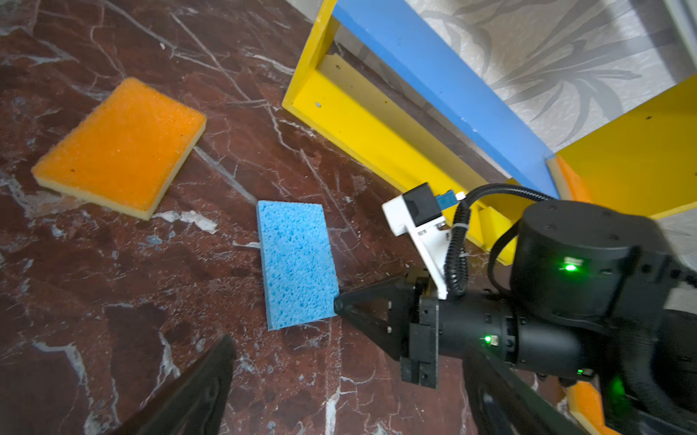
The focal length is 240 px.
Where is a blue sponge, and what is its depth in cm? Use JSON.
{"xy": [301, 284], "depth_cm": 24.3}
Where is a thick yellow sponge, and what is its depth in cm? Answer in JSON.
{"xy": [114, 164], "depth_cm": 19.6}
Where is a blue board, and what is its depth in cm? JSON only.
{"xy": [383, 23], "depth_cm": 29.6}
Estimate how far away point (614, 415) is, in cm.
15.2
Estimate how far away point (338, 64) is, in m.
0.458
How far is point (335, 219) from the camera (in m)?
0.319
